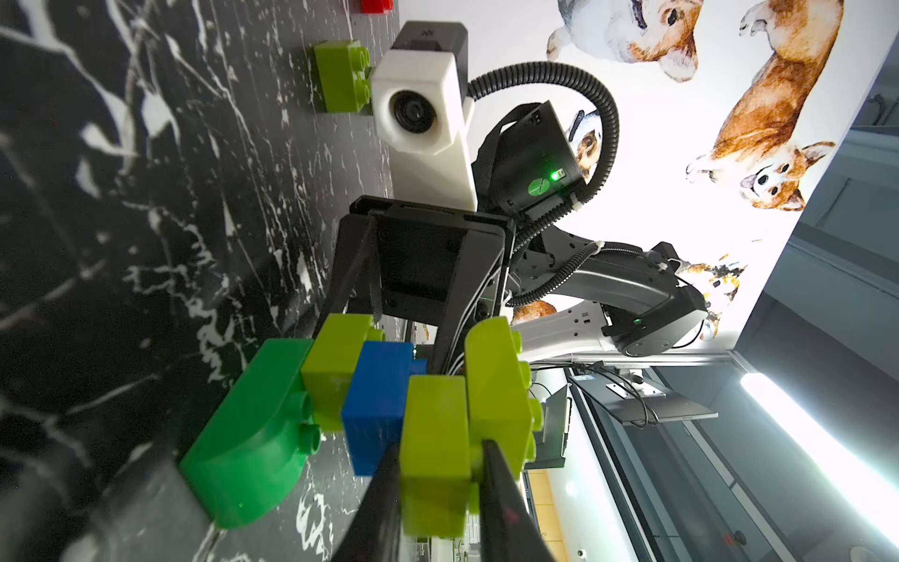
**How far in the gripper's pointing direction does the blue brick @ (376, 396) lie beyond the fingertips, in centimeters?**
1.4 cm

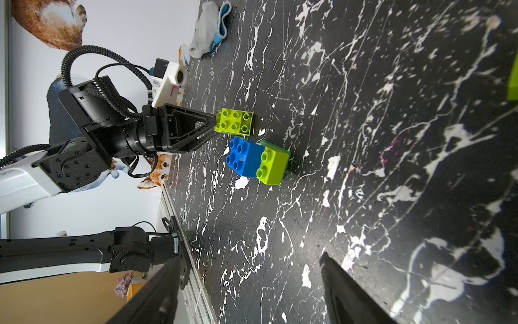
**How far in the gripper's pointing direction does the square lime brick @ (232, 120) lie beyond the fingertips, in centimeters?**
20.2 cm

